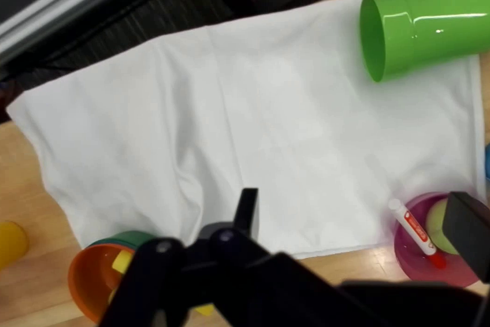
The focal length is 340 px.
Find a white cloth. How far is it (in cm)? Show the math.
Pixel: (291, 114)
Opposite edges: (45, 187), (481, 97)
Size in pixels = √((481 - 45)² + (187 - 97)²) = 445 px
Physical size ≈ 55.9 cm
Depth = focal length · physical size / size in pixels = 340 · 55.9 / 445 = 42.7 cm
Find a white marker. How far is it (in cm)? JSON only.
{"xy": [414, 229], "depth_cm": 39.1}
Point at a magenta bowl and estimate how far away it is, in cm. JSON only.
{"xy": [412, 262], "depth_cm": 43.1}
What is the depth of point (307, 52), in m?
0.405
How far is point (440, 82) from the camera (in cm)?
40.0
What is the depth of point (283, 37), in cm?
40.1
